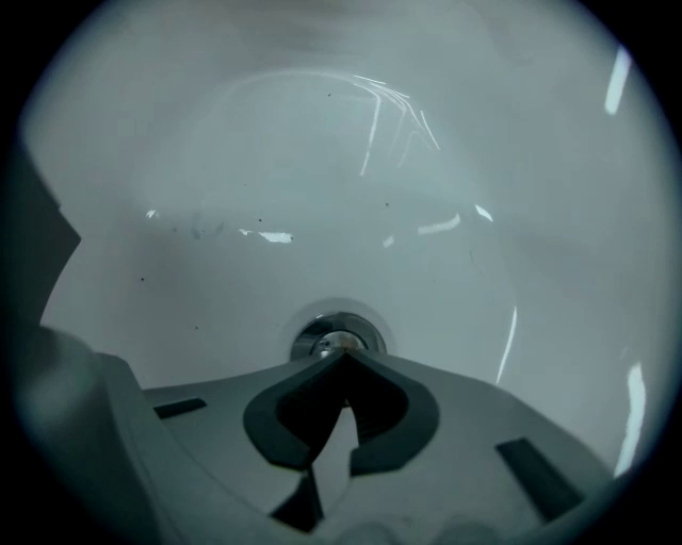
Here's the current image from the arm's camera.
Q: Can you tell how far the spot at pixel (253, 390) is from the camera?
A: 5.3cm.
Q: Which one is farther, camera-wise: the spot at pixel (317, 137) or the spot at pixel (205, 191)?
A: The spot at pixel (317, 137).
Q: Identify whichever of the spot at pixel (237, 285) and the spot at pixel (431, 259) lies farther from the camera.
A: The spot at pixel (431, 259).
Q: Tell me the distance from the viewpoint to the spot at pixel (441, 331).
A: 20.3cm.
Q: How far does the camera sit from the spot at pixel (238, 169)?
A: 19.1cm.
Q: From the spot at pixel (237, 285), how far is the spot at pixel (317, 137)?
A: 25.5cm.
Q: Give an estimate of the distance between the spot at pixel (253, 390) and the spot at pixel (431, 259).
A: 24.3cm.
